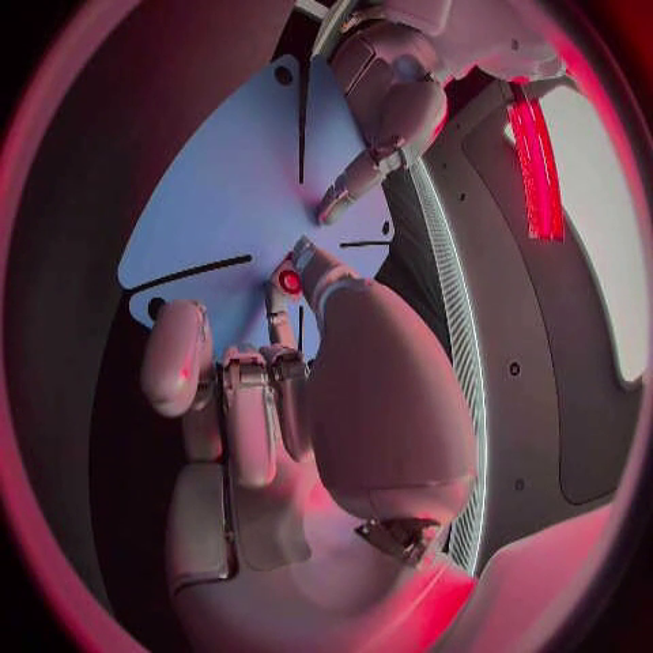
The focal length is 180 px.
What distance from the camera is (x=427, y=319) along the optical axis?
1289mm
